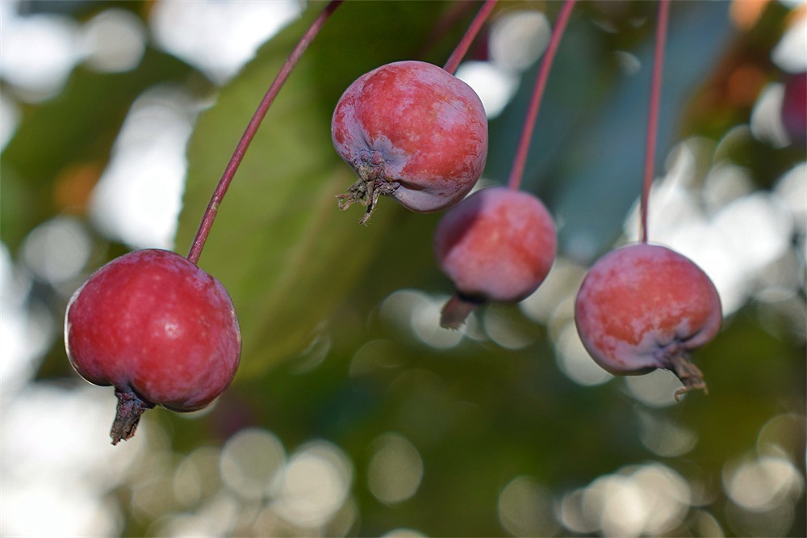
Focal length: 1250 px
1. width of the red crabapple fruit located at (153, 334)?
1.8 cm
2. What's the depth of the red crabapple fruit located at (153, 334) in this frame?
12.4 cm
